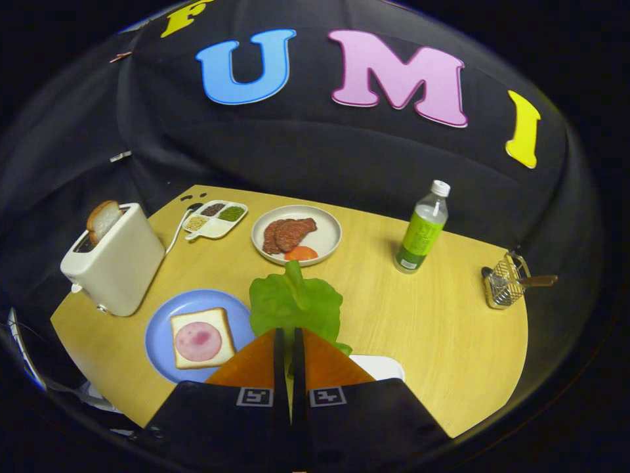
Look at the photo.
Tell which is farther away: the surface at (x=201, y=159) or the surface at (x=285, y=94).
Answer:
surface at (x=201, y=159)
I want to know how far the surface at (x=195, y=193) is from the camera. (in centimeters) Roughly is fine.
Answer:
69
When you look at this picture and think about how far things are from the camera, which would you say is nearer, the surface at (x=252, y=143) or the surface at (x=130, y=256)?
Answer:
surface at (x=130, y=256)
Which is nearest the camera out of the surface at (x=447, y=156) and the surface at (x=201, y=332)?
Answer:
surface at (x=201, y=332)
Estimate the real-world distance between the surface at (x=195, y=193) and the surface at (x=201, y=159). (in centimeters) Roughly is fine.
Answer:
15
